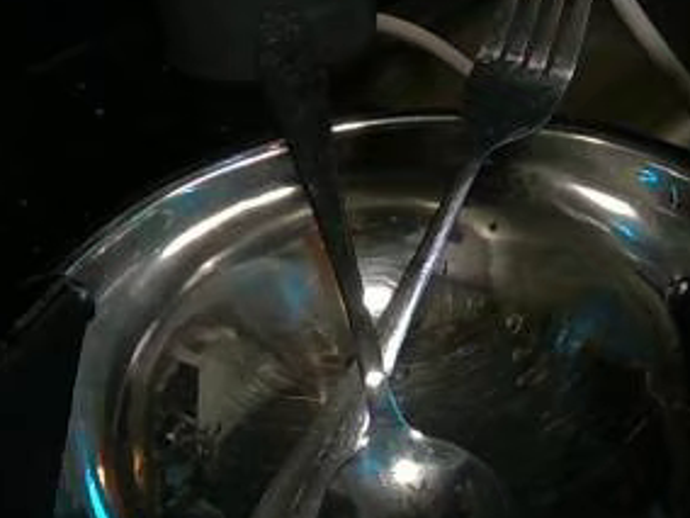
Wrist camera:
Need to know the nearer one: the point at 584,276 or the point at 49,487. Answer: point at 49,487
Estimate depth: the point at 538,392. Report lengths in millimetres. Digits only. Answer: 200
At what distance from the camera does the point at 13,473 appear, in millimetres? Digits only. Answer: 84
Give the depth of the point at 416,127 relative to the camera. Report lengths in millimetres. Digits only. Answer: 229
